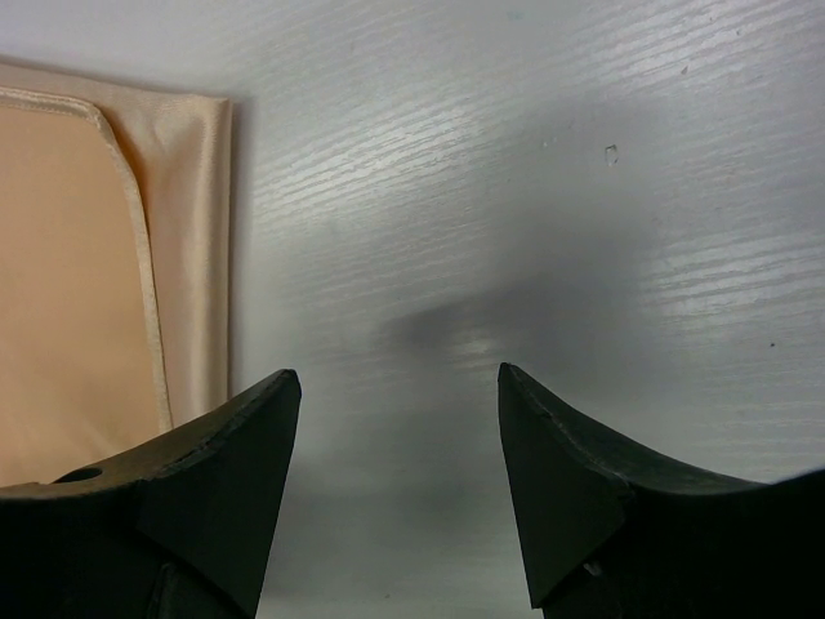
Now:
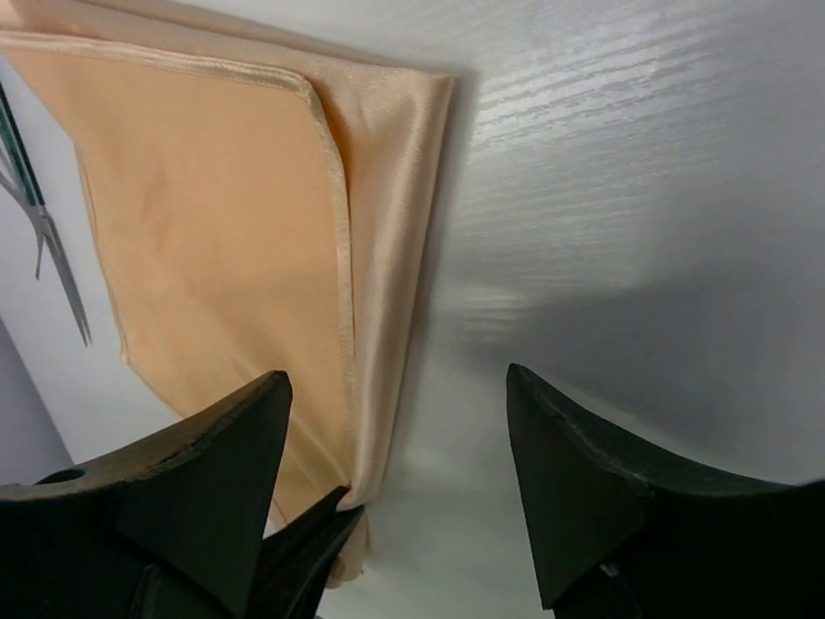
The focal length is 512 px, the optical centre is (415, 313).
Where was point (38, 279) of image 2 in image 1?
out of view
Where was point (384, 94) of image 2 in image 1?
[175, 115]
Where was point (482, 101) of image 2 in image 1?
[264, 120]
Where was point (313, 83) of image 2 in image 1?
[102, 109]
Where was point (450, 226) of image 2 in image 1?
[246, 224]
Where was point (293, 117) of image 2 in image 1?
[84, 142]
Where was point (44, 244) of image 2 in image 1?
out of view
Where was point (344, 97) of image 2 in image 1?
[137, 120]
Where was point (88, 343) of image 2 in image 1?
out of view
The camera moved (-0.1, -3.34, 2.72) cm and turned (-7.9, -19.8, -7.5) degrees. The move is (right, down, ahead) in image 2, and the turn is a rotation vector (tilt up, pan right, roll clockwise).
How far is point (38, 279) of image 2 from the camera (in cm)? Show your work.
Same point in image 1: out of view, so can't triangulate
Depth ≈ 47.6 cm
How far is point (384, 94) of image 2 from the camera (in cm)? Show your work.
Same point in image 1: (175, 115)
Lens distortion: small
Corrected for the turn = (175, 115) rotated by (7.9, 19.8, 7.5) degrees = (389, 32)
Parallax in y = 32 - 94 = -62 px
Pixels from centre = 32 - 313 = -281 px
Depth = (focal length · move down - pixels from centre · move ahead) / parallax = (512 · (-3.34) - (-281) · 2.72) / (-62) = (-1710.08 - (-764.32)) / (-62) = -945.76 / (-62) = 15.3 cm
